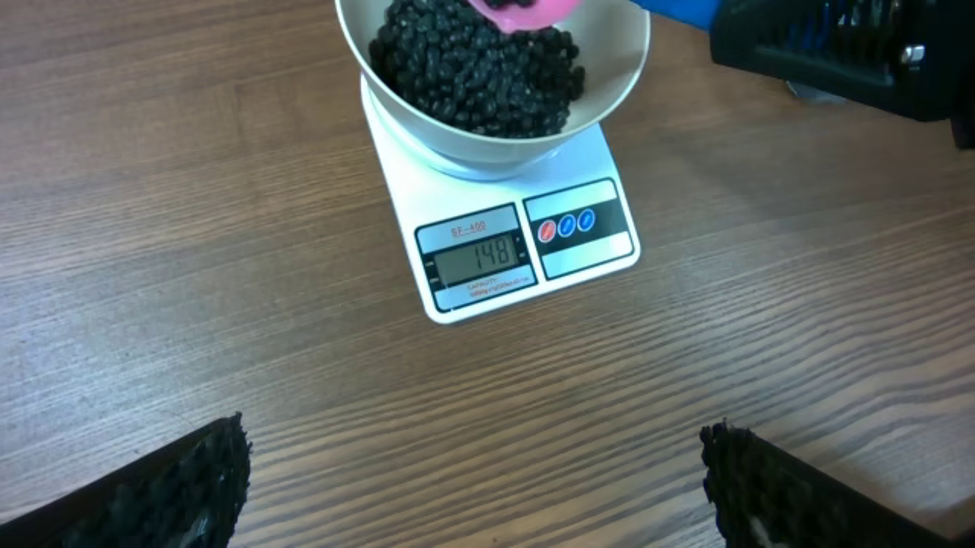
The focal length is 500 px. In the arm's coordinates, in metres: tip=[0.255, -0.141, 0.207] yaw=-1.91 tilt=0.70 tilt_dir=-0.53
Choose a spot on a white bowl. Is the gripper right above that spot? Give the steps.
White bowl: at (607, 25)
Spot straight below the gripper: (429, 407)
Error right in the picture ≈ 0.094 m
Error up in the picture ≈ 0.228 m
Picture right, in the arm's axes = (cos(yaw), sin(yaw)) = (cos(-1.91), sin(-1.91)) = (-0.333, -0.943)
Picture up, in the arm's axes = (-sin(yaw), cos(yaw)) = (0.943, -0.333)
Move = error right × picture right + error up × picture up = 0.094 × (-0.333, -0.943) + 0.228 × (0.943, -0.333) = (0.184, -0.165) m
New position = tip + move = (0.255, -0.141) + (0.184, -0.165) = (0.439, -0.306) m
Distance to move = √(0.184² + (-0.165)²) = 0.247 m
Lined up (within 0.02 m)? 0.247 ≥ 0.02, so no
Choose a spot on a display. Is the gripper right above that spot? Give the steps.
Display: at (489, 256)
Spot straight below the gripper: (429, 407)
Error right in the picture ≈ 0.034 m
Error up in the picture ≈ 0.094 m
Picture right, in the arm's axes = (cos(yaw), sin(yaw)) = (cos(-1.91), sin(-1.91)) = (-0.333, -0.943)
Picture up, in the arm's axes = (-sin(yaw), cos(yaw)) = (0.943, -0.333)
Move = error right × picture right + error up × picture up = 0.034 × (-0.333, -0.943) + 0.094 × (0.943, -0.333) = (0.077, -0.063) m
New position = tip + move = (0.255, -0.141) + (0.077, -0.063) = (0.332, -0.204) m
Distance to move = √(0.077² + (-0.063)²) = 0.099 m
Lined up (within 0.02 m)? 0.099 ≥ 0.02, so no
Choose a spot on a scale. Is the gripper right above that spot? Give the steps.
Scale: at (520, 230)
Spot straight below the gripper: (429, 407)
Error right in the picture ≈ 0.053 m
Error up in the picture ≈ 0.112 m
Picture right, in the arm's axes = (cos(yaw), sin(yaw)) = (cos(-1.91), sin(-1.91)) = (-0.333, -0.943)
Picture up, in the arm's axes = (-sin(yaw), cos(yaw)) = (0.943, -0.333)
Move = error right × picture right + error up × picture up = 0.053 × (-0.333, -0.943) + 0.112 × (0.943, -0.333) = (0.088, -0.087) m
New position = tip + move = (0.255, -0.141) + (0.088, -0.087) = (0.343, -0.228) m
Distance to move = √(0.088² + (-0.087)²) = 0.124 m
Lined up (within 0.02 m)? 0.124 ≥ 0.02, so no
